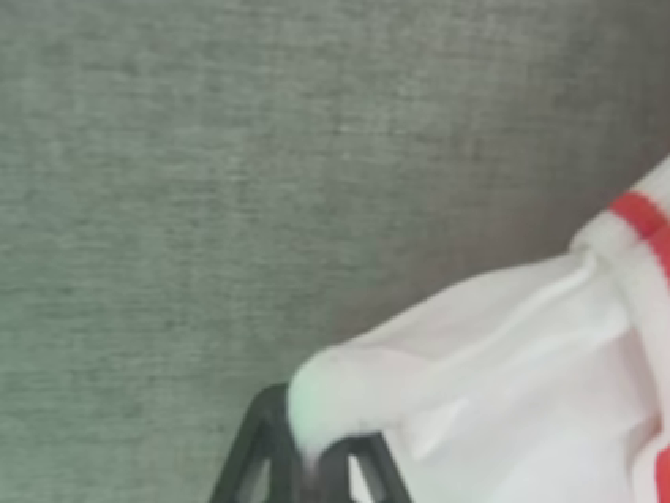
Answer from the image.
Prompt: Estimate, in the real 3D scene, the distance from pixel <313, 37> to pixel <250, 351>.
1. 1.2 inches
2. 2.7 inches
3. 1.8 inches
Response: 3.

Prompt: In three-dimensional space, how far apart are pixel <138, 135> and pixel <122, 339>?
Response: 1.1 inches

Prompt: Any idea how far pixel <87, 410> is from pixel <190, 223>?
1. 1.2 inches
2. 1.9 inches
Response: 1.

Prompt: Estimate depth: pixel <122, 339>.
1. 4.2 inches
2. 7.8 inches
Response: 1.

Prompt: Could you estimate how far pixel <190, 223> is from the camera?
1. 9.9 inches
2. 4.0 inches
3. 15.5 inches
4. 6.3 inches
Response: 2.

Prompt: Give me the range from the camera to pixel <313, 37>.
1. 3.9 inches
2. 6.5 inches
Response: 1.

Prompt: Work out how far pixel <250, 351> is from the camera's viewpoint.
1. 2.0 inches
2. 1.3 inches
3. 3.0 inches
4. 4.4 inches
Response: 4.

Prompt: From this vantage point, how far off is pixel <138, 135>?
1. 0.9 inches
2. 3.8 inches
3. 7.9 inches
4. 1.9 inches
Response: 2.

